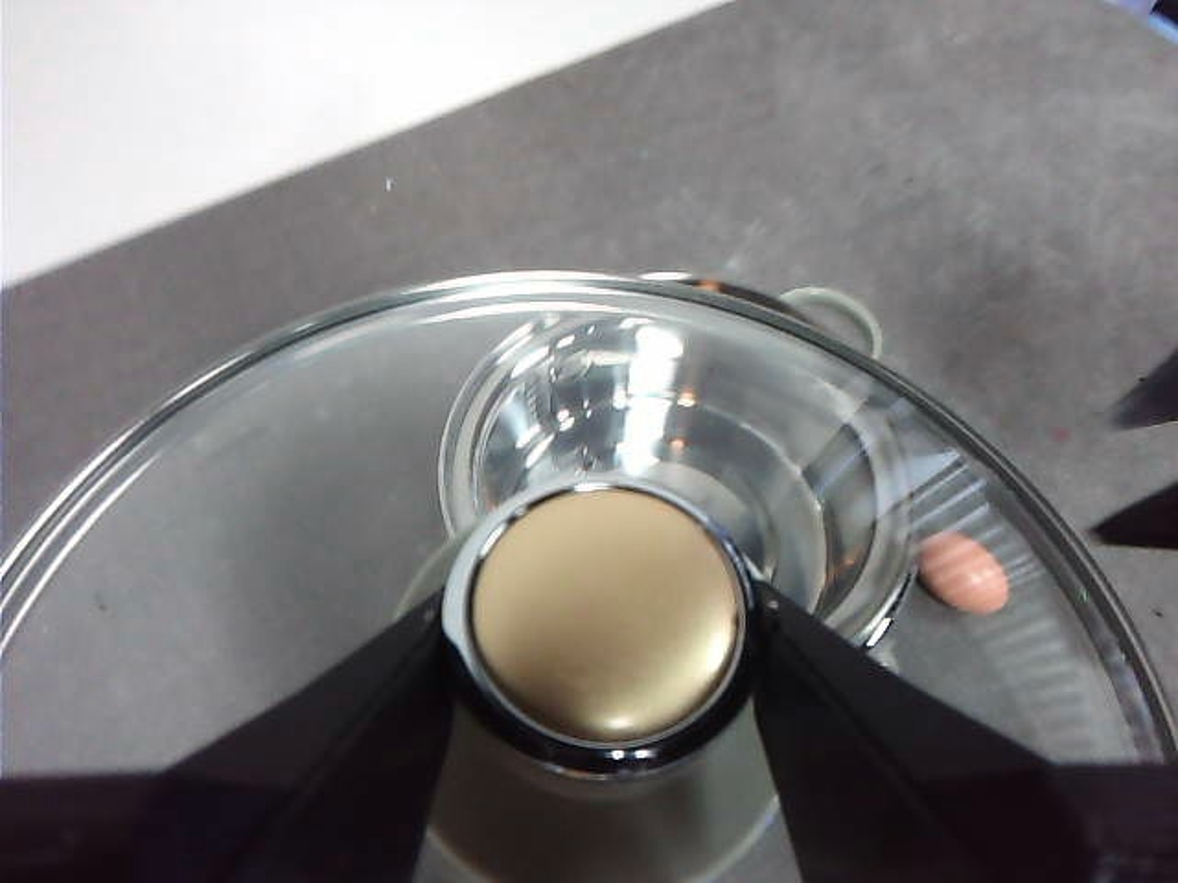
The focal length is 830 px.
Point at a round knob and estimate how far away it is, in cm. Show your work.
Location: (608, 607)
Edges: (472, 615), (740, 615)
Apparent size = 740 - 472 = 268 px
Physical size ≈ 3.4 cm
Distance from the camera = focal length × physical size / apparent size = 830 × 3.4 / 268 = 10.5 cm
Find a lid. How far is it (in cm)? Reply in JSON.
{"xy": [254, 528], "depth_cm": 53.4}
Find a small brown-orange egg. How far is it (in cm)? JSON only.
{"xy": [963, 571], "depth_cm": 49.6}
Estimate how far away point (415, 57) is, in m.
0.693
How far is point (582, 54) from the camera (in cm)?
79.2
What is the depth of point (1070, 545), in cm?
17.1
